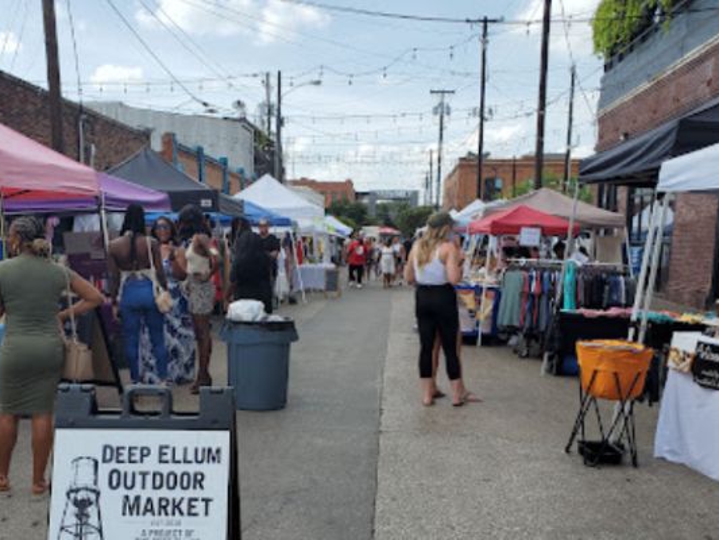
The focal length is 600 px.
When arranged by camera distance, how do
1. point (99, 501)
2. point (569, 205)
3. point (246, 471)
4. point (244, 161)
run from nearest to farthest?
point (99, 501) < point (246, 471) < point (569, 205) < point (244, 161)

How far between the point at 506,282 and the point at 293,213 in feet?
26.0

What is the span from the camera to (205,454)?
228 cm

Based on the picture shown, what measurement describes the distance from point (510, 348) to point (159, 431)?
25.6 feet

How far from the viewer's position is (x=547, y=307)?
851 centimetres

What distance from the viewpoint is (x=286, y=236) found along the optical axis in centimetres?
1737

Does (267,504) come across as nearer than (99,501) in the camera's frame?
No

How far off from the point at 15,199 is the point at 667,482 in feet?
25.6

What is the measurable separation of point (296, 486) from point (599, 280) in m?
5.76

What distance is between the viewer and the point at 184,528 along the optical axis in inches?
87.8

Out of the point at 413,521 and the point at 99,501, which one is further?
the point at 413,521

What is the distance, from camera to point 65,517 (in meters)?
2.21

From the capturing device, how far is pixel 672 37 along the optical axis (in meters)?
15.2

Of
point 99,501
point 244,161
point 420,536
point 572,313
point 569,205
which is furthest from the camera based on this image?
point 244,161

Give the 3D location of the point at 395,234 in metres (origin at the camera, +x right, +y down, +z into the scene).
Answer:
(2.38, -2.35, 39.68)

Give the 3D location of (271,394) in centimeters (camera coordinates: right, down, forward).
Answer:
(-82, 117, 560)

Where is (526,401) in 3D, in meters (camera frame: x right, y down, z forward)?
(1.73, 1.36, 6.28)

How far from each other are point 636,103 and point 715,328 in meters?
14.1

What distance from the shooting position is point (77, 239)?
794cm

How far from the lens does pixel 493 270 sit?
37.3ft

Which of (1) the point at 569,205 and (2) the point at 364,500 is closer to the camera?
(2) the point at 364,500

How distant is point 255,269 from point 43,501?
11.8ft

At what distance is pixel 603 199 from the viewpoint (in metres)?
19.5
